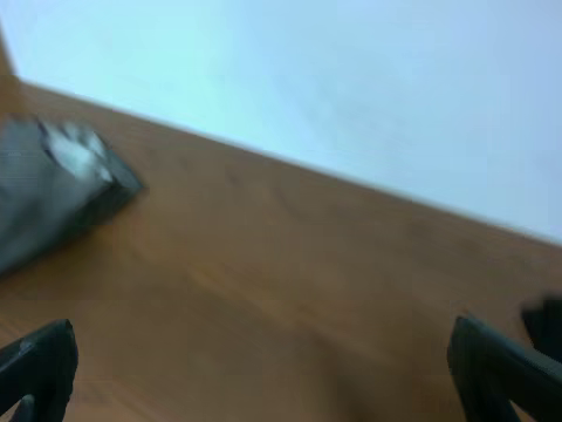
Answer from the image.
Answer this for the image: the spot at pixel [150, 168] closer to the camera than the spot at pixel [101, 236]? (Y/N)

N

How far back from the lens is the spot at pixel [2, 249] in millimetres?

484

Looking at this photo, what's the depth of the spot at pixel [427, 42] in millimetres?

555

Work out how far the spot at pixel [560, 186] is from the camera's viewpoint. I need it in millimetres.

601

What's the distance to the spot at pixel [423, 54] from the camera position in millimetres?

566

